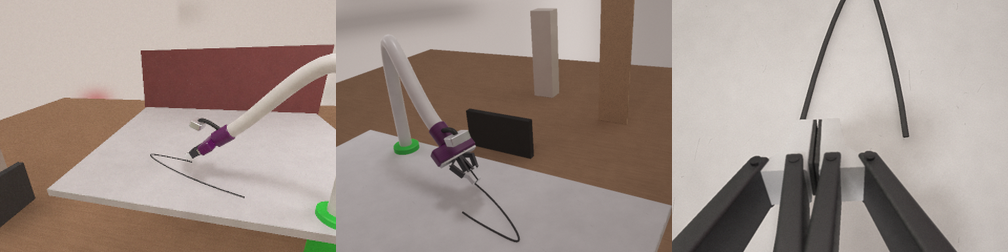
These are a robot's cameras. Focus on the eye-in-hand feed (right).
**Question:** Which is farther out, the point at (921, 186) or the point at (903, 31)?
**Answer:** point at (903, 31)

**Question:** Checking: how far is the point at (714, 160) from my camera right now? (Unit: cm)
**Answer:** 18.3

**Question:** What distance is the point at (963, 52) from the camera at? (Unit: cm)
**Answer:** 19.6

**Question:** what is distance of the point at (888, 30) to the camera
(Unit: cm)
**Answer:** 20.8

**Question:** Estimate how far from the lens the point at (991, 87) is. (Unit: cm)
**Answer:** 18.4

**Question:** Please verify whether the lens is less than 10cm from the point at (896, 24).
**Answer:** no

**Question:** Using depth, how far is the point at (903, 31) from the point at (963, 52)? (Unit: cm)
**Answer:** 5.9

